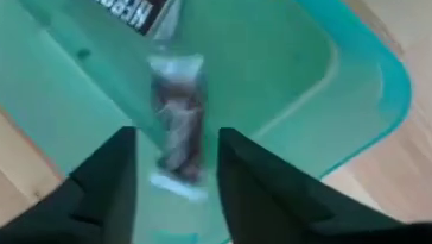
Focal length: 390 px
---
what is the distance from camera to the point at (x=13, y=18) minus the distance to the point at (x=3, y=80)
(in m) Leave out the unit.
0.026
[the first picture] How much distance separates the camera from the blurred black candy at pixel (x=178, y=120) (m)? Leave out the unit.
0.203
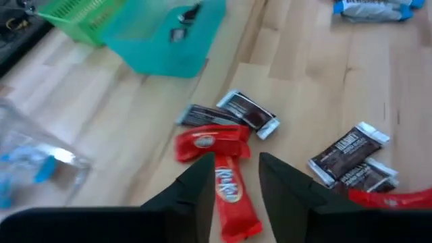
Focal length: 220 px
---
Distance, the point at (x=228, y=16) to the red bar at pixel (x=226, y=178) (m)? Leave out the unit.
0.272
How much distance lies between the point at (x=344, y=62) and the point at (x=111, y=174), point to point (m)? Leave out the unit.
0.307
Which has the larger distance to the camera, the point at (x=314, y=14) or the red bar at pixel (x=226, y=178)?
point at (x=314, y=14)
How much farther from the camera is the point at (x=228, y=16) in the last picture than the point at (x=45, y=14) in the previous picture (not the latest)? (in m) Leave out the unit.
0.152
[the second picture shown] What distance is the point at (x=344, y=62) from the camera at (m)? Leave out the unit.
0.268
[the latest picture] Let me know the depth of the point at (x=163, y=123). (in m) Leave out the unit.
0.268
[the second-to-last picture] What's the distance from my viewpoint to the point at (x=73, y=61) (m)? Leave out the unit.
0.210
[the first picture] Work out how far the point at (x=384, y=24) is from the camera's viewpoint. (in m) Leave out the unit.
0.191
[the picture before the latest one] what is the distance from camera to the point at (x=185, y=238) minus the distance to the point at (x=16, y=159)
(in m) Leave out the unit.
-0.052
